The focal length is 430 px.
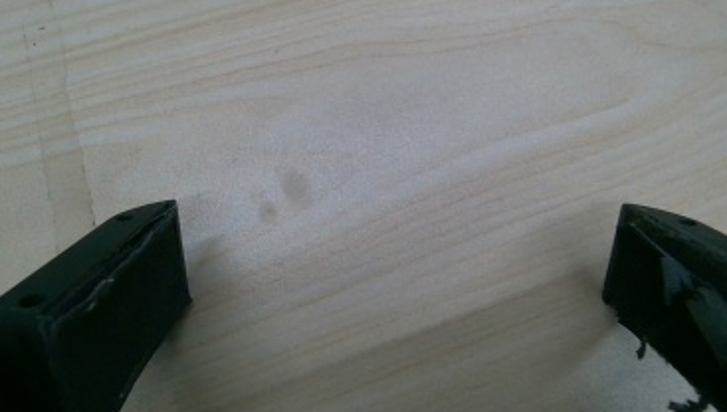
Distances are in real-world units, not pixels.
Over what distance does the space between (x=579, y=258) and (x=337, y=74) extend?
7.4 cm

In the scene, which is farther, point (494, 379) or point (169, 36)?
point (169, 36)

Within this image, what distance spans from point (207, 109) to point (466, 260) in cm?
7.4

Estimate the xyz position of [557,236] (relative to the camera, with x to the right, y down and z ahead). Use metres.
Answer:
(0.045, 0.007, 0.100)

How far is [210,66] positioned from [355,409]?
0.091 meters

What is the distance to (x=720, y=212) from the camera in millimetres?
102

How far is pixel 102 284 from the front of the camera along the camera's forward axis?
0.062 m

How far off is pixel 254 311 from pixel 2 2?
115mm

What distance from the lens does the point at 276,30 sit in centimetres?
11.6

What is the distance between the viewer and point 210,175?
0.340ft

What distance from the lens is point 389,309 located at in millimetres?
95

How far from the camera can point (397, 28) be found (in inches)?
4.58

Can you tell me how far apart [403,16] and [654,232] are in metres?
0.082

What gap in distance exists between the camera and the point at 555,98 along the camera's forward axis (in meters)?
0.111

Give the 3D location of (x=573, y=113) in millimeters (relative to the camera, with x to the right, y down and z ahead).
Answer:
(54, -24, 110)

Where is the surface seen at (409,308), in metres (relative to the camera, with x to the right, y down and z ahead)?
(0.010, 0.022, 0.095)

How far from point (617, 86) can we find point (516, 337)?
0.232ft

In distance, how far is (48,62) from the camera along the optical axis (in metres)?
0.112

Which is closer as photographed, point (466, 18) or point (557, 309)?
point (557, 309)

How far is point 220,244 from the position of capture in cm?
9.9
